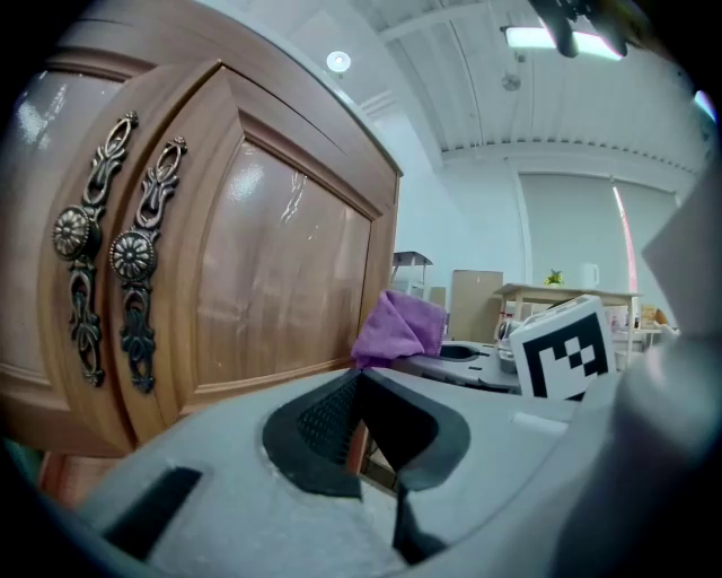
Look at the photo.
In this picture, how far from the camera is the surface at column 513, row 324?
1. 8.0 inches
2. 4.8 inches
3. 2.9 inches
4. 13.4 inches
2
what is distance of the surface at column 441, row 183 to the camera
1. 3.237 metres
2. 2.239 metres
2
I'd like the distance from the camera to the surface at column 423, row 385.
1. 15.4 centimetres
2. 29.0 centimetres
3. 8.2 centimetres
3
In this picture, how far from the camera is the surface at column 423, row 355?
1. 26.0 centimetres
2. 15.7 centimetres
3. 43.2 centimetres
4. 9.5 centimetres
2
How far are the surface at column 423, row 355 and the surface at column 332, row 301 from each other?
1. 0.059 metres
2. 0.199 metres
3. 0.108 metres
3
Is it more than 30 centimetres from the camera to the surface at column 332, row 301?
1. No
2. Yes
1
